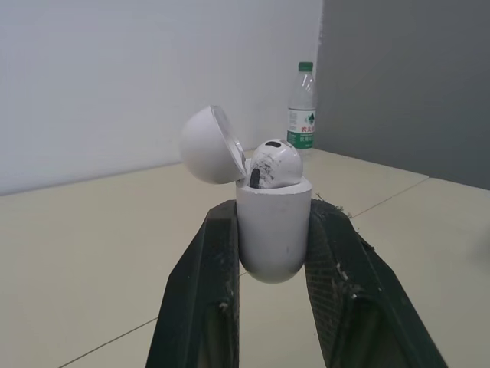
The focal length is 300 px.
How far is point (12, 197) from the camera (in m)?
0.503
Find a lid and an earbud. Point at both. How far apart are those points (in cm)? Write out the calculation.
Lid: pixel (211, 152), depth ≈ 7.4 cm
Earbud: pixel (276, 164), depth ≈ 7.7 cm
Gap across the image ≈ 1.7 cm
Depth gap = 7.7 - 7.4 = 0.3 cm
Straight-line distance = √(gap across the image² + depth gap²) = √(1.7² + 0.3²) = 1.7 cm
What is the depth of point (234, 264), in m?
0.065
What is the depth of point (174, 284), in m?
0.064
